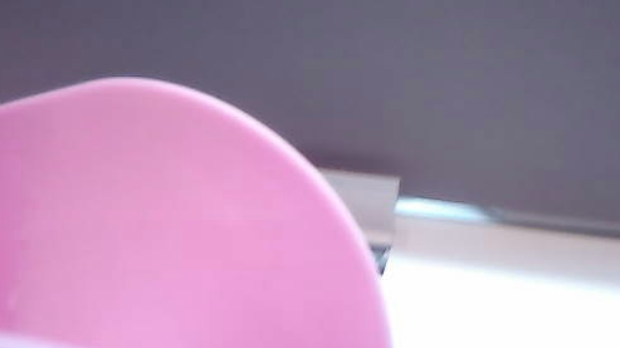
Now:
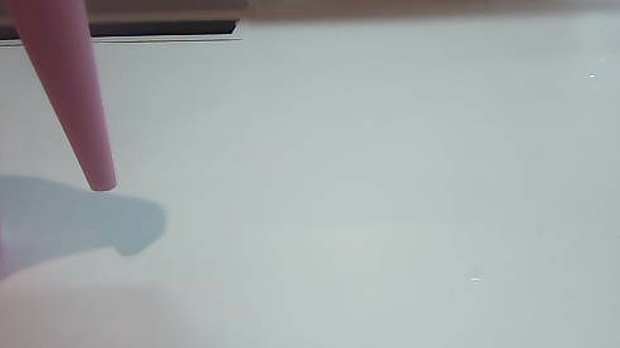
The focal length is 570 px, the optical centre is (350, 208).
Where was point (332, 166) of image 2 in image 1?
out of view
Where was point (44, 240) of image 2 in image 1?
out of view
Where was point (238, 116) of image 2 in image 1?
out of view
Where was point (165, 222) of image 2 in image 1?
out of view
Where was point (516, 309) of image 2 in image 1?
out of view
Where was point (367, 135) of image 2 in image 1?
out of view
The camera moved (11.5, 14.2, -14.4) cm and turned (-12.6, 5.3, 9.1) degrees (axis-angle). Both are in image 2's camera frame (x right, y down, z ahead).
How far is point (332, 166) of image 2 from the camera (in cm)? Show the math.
Same point in image 1: out of view, so can't triangulate
Depth: about 40.3 cm
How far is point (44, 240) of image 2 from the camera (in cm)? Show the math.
Same point in image 1: out of view, so can't triangulate
Depth: about 34.6 cm
